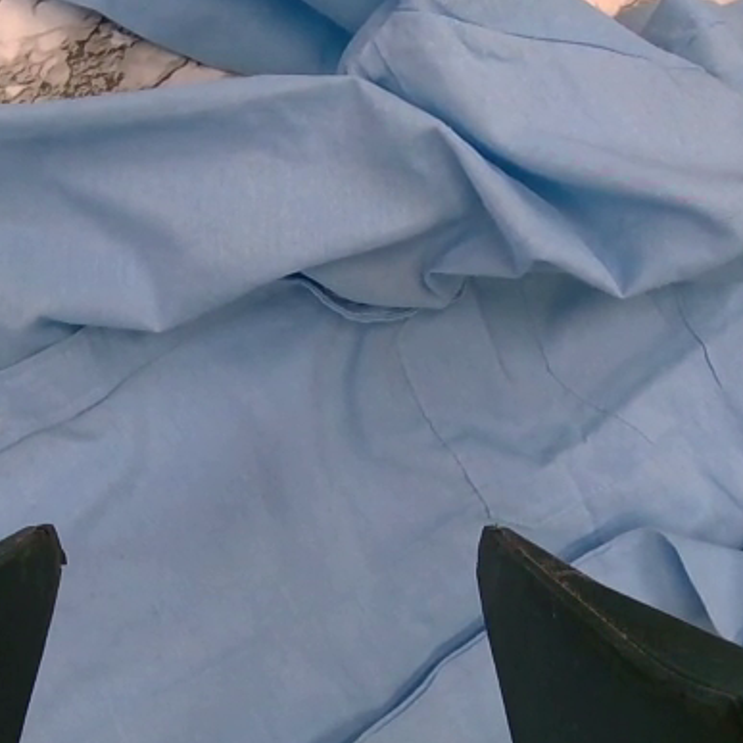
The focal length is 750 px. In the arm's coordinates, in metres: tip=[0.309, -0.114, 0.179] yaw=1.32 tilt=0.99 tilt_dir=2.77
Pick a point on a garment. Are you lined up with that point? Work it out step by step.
Garment: at (256, 365)
Going straight down, the gripper lands at: (216, 539)
Offset right in the image ≈ 0.015 m
Offset up in the image ≈ 0.070 m
Image right, in the arm's axes = (cos(yaw), sin(yaw)) = (cos(1.32), sin(1.32)) = (0.248, 0.969)
Image up, in the arm's axes = (-sin(yaw), cos(yaw)) = (-0.969, 0.248)
Move = offset right × image right + offset up × image up = 0.015 × (0.248, 0.969) + 0.070 × (-0.969, 0.248) = (-0.064, 0.032) m
New position = tip + move = (0.309, -0.114) + (-0.064, 0.032) = (0.245, -0.082) m
Distance to move = √((-0.064)² + 0.032²) = 0.072 m
Lined up (within 0.02 m)? 0.072 ≥ 0.02, so no
